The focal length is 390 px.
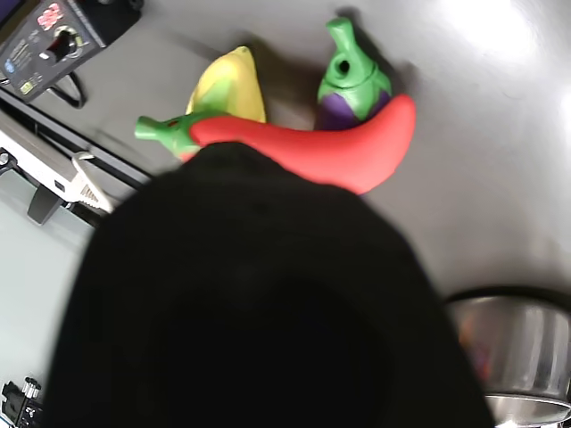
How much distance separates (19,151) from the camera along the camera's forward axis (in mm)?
386

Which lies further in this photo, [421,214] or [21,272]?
[21,272]

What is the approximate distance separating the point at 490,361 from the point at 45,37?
0.401 meters

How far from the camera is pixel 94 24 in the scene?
0.174m

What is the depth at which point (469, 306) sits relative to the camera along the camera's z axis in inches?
11.67

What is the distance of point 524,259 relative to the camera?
0.245 meters

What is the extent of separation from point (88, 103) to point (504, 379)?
0.423m

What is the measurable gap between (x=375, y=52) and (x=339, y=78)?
0.083ft

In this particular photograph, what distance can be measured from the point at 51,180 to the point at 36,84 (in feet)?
0.704

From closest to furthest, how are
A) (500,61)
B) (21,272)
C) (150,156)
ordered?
(500,61)
(150,156)
(21,272)

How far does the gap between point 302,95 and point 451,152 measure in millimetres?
95

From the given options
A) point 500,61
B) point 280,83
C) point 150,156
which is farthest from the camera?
point 150,156

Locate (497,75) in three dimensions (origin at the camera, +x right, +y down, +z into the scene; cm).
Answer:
(10.8, -6.9, 15.1)

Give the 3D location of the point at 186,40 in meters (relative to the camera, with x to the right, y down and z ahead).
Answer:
(-0.055, -0.109, 0.212)

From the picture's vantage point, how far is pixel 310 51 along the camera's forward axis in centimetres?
19.0

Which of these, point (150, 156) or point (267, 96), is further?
point (150, 156)

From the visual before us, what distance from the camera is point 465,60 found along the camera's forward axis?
0.505 feet

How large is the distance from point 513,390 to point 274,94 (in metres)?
0.275

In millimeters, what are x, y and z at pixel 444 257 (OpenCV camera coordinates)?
(136, 33, 286)

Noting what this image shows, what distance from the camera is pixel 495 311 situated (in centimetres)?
27.3

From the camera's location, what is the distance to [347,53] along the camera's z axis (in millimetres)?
166

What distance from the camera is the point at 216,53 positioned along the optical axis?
214 mm
